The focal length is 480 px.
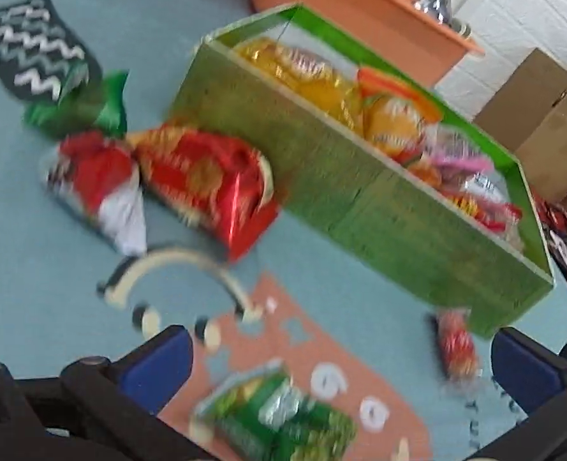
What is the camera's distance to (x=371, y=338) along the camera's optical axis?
0.264 meters

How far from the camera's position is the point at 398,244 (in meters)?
0.293

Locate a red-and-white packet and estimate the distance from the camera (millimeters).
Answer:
(101, 184), 202 millimeters

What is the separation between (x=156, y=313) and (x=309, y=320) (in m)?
0.084

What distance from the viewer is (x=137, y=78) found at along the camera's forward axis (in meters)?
0.326

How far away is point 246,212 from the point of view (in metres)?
0.239

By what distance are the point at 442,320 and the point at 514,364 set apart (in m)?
0.176

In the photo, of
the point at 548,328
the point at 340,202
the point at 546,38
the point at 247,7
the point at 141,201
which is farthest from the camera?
the point at 546,38

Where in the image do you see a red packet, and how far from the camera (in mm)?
(203, 179), 242 mm

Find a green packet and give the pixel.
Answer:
(280,421)

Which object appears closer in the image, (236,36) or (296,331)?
(296,331)

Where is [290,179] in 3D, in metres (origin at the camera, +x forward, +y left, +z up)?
(0.292, -0.004, 0.031)

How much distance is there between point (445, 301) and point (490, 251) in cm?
5.1

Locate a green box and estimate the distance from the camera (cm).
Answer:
[363, 191], 28.1 cm

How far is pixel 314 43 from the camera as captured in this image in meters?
0.439

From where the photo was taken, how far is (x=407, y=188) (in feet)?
0.886

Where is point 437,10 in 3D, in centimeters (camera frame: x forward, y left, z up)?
(52.4, -18.5, 27.4)

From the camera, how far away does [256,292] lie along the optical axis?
247mm

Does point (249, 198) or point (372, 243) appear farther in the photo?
point (372, 243)

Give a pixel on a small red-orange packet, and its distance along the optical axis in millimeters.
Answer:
[455, 338], 271 millimeters

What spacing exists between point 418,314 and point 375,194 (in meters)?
0.087

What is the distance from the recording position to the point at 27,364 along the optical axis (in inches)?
6.28
